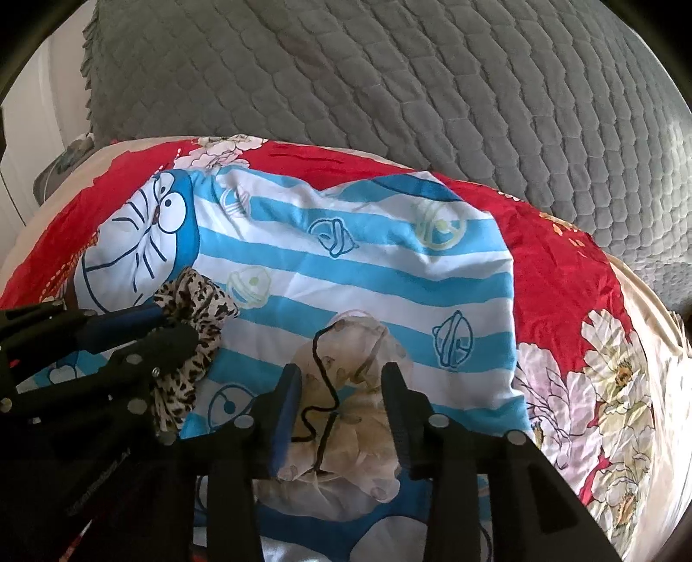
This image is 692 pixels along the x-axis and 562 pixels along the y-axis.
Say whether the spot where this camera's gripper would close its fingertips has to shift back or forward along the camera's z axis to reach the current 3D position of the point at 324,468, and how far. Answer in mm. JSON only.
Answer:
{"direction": "back", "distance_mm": 35}

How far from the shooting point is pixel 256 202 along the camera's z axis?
184 millimetres

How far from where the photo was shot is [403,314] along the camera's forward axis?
17.5cm

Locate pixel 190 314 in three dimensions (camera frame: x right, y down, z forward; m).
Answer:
(-0.084, 0.007, 0.129)

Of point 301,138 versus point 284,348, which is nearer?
point 284,348

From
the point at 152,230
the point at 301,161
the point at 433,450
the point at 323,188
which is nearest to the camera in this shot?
the point at 433,450

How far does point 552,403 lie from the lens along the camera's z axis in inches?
5.52

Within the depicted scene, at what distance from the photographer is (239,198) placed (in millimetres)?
185

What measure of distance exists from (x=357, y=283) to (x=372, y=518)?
149mm

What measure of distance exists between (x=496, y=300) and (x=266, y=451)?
145 millimetres

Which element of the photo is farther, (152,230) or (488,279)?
(152,230)

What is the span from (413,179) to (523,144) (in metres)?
0.297

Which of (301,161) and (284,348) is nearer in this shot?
(284,348)

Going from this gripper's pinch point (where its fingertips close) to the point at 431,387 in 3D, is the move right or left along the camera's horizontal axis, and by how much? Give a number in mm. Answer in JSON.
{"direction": "right", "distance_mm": 53}

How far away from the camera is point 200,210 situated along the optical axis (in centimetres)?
18.8

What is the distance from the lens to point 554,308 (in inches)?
7.26

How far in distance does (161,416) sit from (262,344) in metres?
0.077

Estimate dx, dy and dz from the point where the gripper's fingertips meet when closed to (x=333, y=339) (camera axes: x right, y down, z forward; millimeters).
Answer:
(-6, -18, 1)

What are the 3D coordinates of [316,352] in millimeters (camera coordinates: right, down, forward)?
(-13, 24, 125)

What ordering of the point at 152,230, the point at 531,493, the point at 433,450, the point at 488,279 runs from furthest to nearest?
the point at 152,230
the point at 488,279
the point at 433,450
the point at 531,493

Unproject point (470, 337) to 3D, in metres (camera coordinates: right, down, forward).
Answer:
(0.077, 0.021, 0.147)

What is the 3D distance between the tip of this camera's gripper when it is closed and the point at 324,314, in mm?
53

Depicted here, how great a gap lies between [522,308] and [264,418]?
20.7cm

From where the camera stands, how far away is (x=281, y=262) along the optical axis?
192 mm

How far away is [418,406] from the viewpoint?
0.282 feet

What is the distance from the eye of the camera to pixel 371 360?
12.3 cm

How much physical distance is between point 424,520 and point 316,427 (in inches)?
3.09
